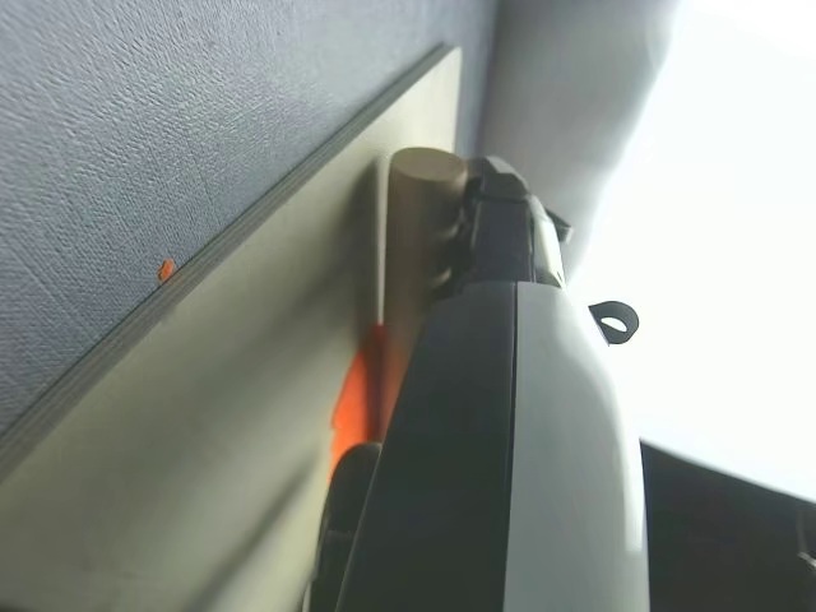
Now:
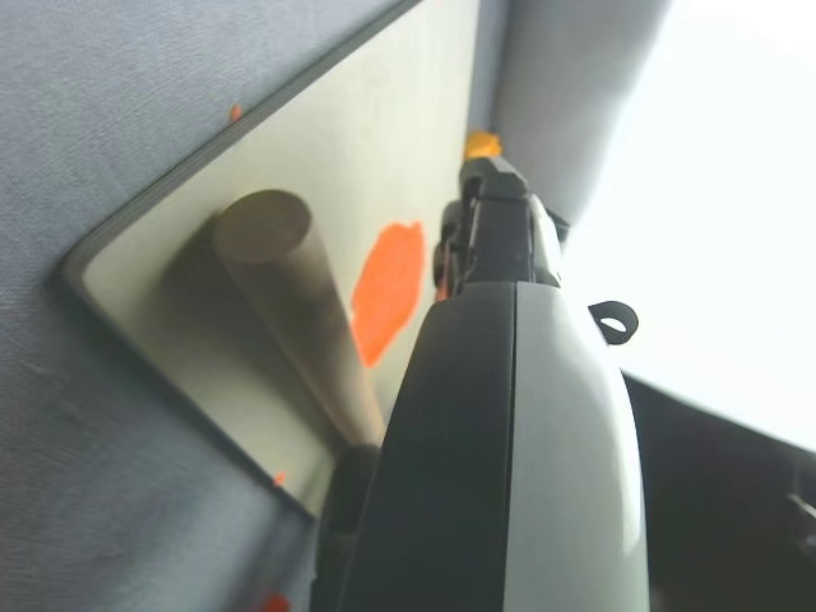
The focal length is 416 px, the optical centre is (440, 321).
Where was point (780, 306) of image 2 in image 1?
[774, 367]
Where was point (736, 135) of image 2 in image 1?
[724, 207]
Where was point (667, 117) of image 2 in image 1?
[654, 190]
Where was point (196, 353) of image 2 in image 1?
[131, 575]
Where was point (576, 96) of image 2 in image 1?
[561, 170]
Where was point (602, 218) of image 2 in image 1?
[589, 286]
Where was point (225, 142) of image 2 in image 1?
[163, 311]
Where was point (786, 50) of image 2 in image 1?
[773, 126]
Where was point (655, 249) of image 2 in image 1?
[645, 314]
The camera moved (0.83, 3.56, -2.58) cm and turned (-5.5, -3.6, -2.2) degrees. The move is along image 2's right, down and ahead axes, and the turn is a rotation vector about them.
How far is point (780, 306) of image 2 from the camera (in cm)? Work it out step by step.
Same point in image 1: (774, 367)
Lens distortion: too large to triangulate
Estimated depth ≈ 39.7 cm
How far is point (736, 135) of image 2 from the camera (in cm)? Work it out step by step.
Same point in image 1: (724, 207)
Lens distortion: too large to triangulate
Estimated depth ≈ 29.7 cm
